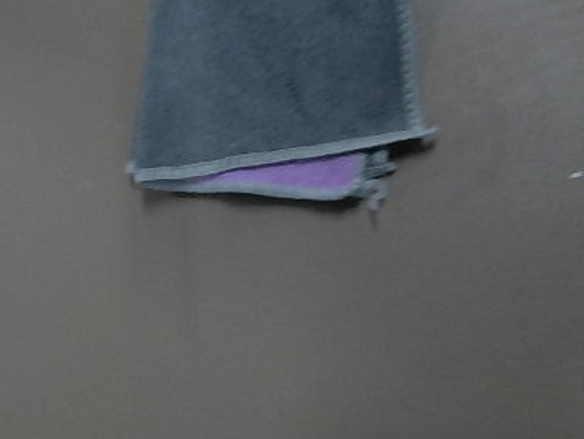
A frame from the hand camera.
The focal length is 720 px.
If you measured from the camera, would pixel 156,201 or pixel 580,164 be closer?
1) pixel 580,164
2) pixel 156,201

1

At what distance from the camera does pixel 226,151 appear?
1) 6.7 cm
2) 32.1 cm
3) 14.7 cm

2

What is the depth value of pixel 455,117?
1) 100.8 cm
2) 45.7 cm
3) 67.8 cm
4) 30.8 cm

4

